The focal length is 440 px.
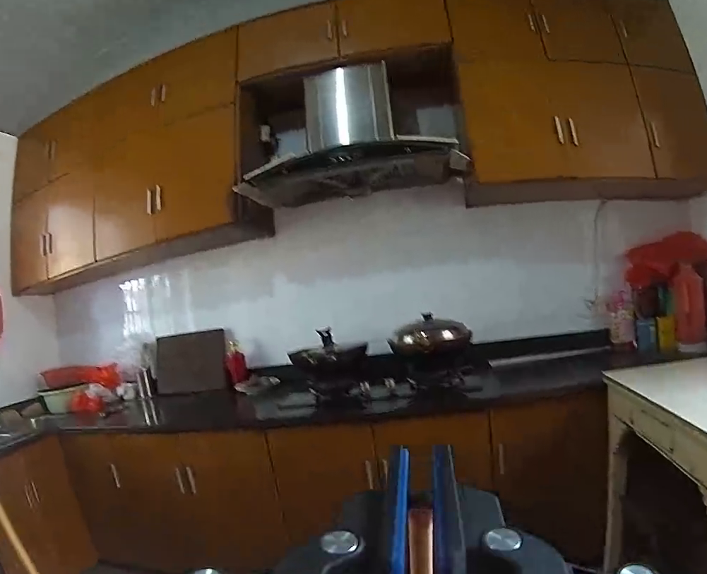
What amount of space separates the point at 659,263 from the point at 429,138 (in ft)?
3.501

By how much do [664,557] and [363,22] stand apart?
2117 millimetres

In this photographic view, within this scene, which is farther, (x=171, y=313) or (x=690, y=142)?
(x=171, y=313)

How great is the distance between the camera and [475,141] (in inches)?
57.88

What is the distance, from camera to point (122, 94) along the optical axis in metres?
1.797

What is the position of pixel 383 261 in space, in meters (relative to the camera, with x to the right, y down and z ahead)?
(0.128, -0.111, 1.899)

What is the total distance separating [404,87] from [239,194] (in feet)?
2.938

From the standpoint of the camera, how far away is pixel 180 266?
210.5cm

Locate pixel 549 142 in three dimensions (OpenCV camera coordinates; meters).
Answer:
(0.692, -0.553, 1.421)

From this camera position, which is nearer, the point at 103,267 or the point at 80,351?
the point at 103,267

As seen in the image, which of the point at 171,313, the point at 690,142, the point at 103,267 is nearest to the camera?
the point at 690,142

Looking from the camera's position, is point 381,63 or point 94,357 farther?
point 94,357

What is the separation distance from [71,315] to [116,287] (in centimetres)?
44.7

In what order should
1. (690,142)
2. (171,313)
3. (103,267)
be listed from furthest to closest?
(171,313) > (103,267) > (690,142)

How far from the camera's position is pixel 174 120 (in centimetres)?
172.1

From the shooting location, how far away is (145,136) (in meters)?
1.750

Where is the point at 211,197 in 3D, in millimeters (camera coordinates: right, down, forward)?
(-574, -369, 1665)

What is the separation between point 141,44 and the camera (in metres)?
1.806

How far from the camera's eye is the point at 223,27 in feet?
5.610

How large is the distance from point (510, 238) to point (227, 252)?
1308mm

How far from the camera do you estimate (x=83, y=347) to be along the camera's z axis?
2.240m

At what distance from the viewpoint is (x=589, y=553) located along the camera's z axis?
117.3 centimetres

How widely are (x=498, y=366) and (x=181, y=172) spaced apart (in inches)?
60.52
